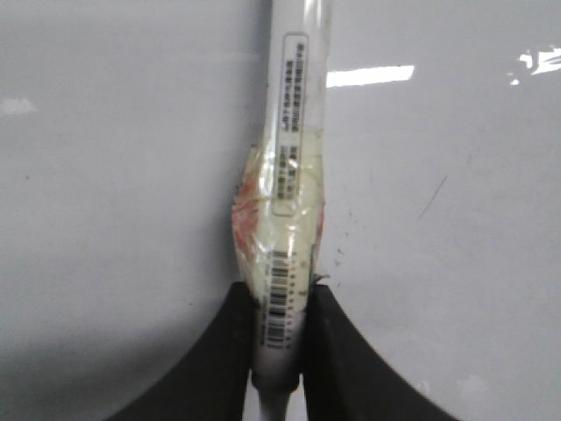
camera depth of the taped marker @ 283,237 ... 10 cm.
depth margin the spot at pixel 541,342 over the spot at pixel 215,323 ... 8 cm.
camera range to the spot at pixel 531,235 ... 15 cm.
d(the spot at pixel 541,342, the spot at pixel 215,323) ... 14 cm.
